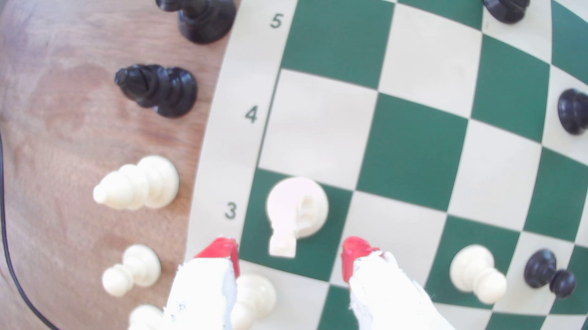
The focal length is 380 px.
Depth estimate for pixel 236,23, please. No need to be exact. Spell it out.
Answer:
fourteen centimetres
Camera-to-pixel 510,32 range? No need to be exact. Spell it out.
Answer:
thirteen centimetres
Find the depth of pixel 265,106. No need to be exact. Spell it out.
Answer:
fourteen centimetres
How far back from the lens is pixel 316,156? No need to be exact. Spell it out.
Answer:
fourteen centimetres
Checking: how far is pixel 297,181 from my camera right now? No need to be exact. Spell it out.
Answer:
thirteen centimetres
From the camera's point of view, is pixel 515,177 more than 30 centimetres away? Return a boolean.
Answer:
false
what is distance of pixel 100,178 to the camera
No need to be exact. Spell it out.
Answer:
fifteen centimetres
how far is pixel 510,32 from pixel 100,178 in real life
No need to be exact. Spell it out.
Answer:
nineteen centimetres
